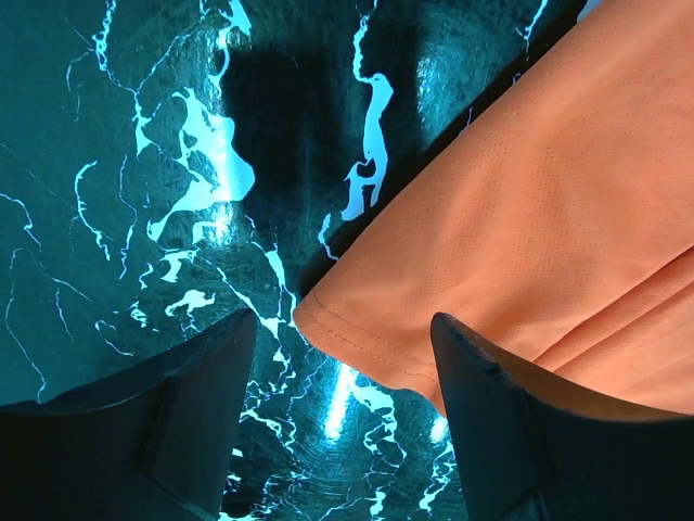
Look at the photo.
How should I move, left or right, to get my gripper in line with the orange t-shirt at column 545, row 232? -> For the orange t-shirt, it's right.
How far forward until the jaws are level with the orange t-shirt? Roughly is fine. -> 4 cm in the pointing direction.
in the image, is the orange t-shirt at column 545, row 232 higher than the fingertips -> Yes.
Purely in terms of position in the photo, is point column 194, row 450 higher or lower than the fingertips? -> Point column 194, row 450 is lower in the photo.
